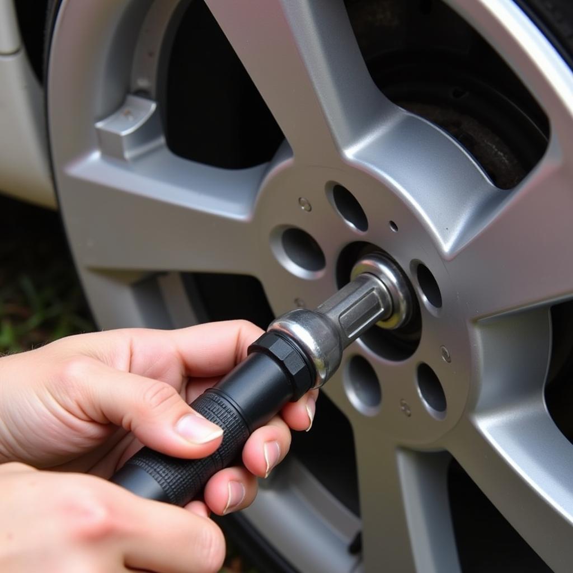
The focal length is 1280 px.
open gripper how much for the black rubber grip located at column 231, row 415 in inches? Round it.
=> 1 inch
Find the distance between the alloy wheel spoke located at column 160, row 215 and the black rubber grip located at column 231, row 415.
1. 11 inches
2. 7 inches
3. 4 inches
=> 2. 7 inches
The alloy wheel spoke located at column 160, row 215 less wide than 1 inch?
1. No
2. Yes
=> 1. No
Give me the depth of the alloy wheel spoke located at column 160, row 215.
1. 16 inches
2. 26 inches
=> 2. 26 inches
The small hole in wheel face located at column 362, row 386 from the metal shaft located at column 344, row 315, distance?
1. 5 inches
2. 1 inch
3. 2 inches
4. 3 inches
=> 4. 3 inches
